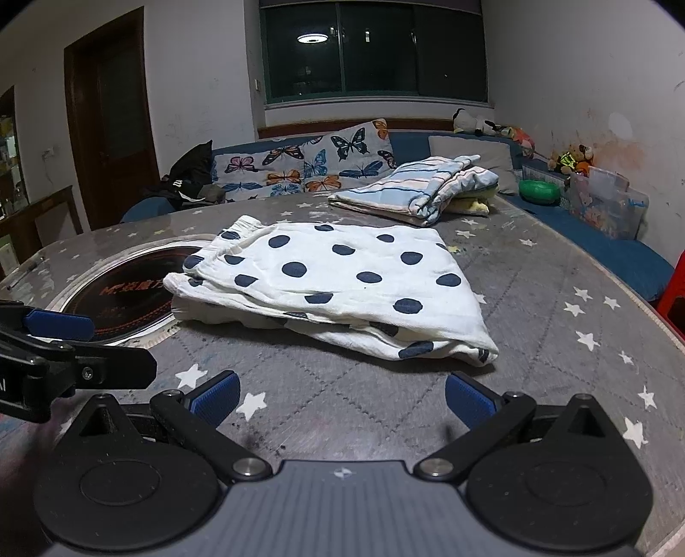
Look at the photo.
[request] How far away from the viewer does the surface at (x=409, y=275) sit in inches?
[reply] About 10.0 inches
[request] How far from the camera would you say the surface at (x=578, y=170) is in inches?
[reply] About 50.4 inches
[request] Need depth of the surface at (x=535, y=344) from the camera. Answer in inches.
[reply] About 8.1 inches
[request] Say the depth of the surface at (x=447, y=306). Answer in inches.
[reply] About 8.1 inches
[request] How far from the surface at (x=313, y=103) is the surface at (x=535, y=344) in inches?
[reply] About 103.0 inches
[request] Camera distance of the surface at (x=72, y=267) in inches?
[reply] About 17.0 inches
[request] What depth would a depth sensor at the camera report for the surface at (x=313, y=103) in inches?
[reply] About 87.9 inches
